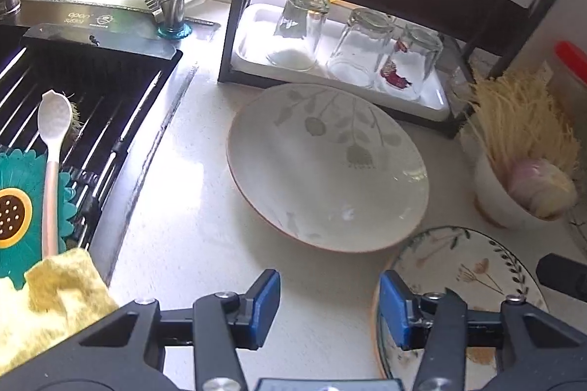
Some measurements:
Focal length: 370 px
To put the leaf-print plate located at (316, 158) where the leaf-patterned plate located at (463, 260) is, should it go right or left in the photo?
right
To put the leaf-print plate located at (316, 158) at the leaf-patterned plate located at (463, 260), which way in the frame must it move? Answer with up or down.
down
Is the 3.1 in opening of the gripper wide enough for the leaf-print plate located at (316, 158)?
no
